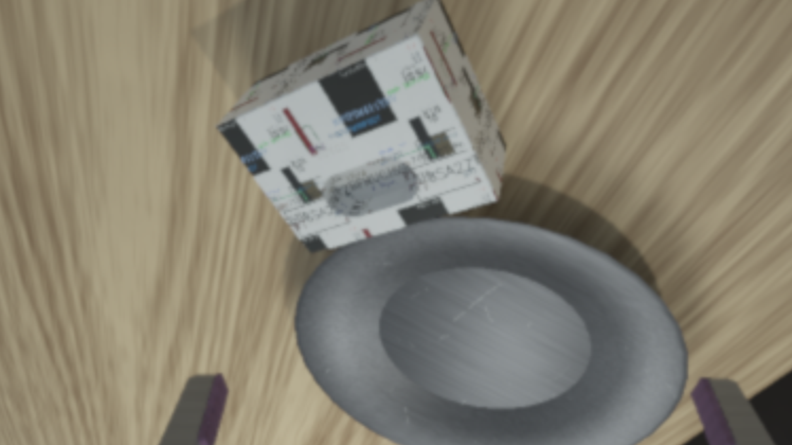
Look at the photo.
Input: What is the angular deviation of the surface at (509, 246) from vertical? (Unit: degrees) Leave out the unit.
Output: 67
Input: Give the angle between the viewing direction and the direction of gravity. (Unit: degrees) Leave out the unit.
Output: 40
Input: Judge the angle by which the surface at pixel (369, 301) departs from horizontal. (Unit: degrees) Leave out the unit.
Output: 22
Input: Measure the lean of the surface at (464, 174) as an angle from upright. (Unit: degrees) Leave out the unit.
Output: 90
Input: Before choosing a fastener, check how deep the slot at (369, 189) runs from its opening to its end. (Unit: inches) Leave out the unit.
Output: 0.5
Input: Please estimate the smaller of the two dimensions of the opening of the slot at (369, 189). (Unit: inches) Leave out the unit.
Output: 0.8
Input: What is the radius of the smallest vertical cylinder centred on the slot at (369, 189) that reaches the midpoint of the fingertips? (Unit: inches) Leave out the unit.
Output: 2.2
